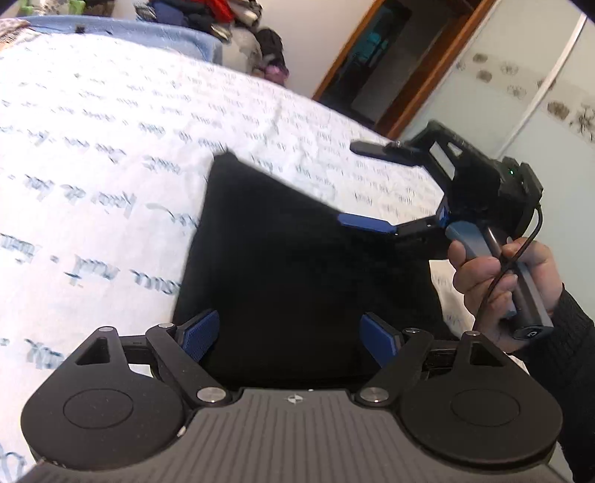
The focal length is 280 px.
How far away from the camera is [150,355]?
82mm

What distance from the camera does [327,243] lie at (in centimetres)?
24.1

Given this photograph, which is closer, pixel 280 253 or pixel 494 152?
pixel 280 253

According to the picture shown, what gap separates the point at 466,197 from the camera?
0.607 feet

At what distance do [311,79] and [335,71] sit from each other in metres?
0.254

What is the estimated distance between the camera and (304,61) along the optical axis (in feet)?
6.909

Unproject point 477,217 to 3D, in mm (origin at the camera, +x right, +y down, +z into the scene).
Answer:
(154, -27, 194)

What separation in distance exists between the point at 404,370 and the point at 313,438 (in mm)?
36

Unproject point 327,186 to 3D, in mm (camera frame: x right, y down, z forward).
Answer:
(46, -86, 369)

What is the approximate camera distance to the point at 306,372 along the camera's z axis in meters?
0.147

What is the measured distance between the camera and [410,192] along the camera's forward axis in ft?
1.767

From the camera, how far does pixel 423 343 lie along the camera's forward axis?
84mm

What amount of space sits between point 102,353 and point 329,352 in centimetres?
12.8

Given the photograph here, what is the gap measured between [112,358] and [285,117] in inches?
20.50

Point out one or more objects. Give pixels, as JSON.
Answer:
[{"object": "light blue blanket", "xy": [122, 31]}]

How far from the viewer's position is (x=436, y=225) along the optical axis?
221 millimetres

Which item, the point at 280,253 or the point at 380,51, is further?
the point at 380,51

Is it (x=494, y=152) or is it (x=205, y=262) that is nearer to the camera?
(x=205, y=262)
